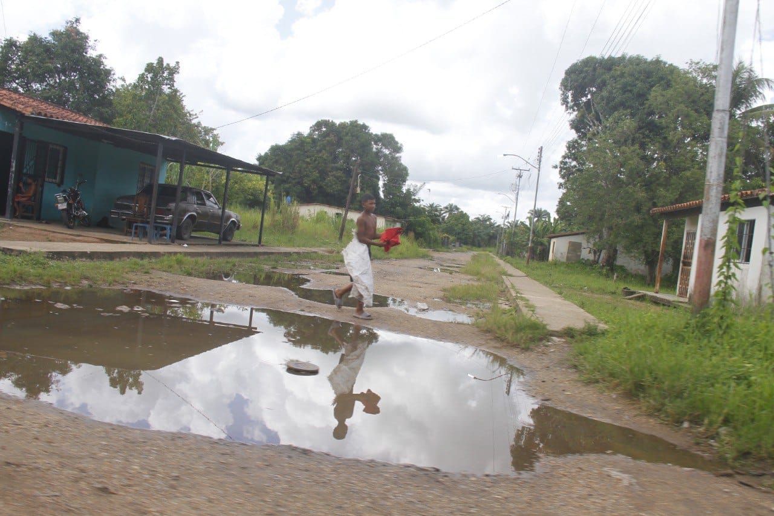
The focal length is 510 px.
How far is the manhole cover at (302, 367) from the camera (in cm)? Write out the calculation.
Edges: (285, 365), (319, 371)
Actual size: about 29.8 cm
Size in the image = sqrt((319 - 285)^2 + (371 - 365)^2) = 35 px
Distance = focal length * actual size / size in the image = 510 * 29.8 / 35 = 434.2 cm
